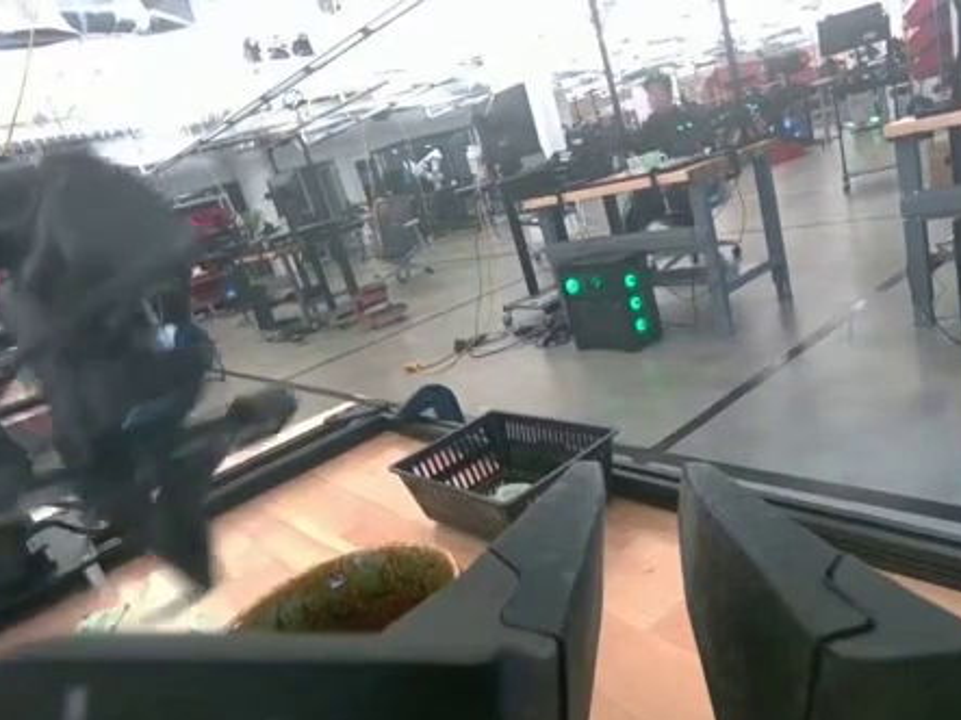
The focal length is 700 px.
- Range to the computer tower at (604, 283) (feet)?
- 12.6 ft
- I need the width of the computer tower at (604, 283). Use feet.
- 1.7 ft
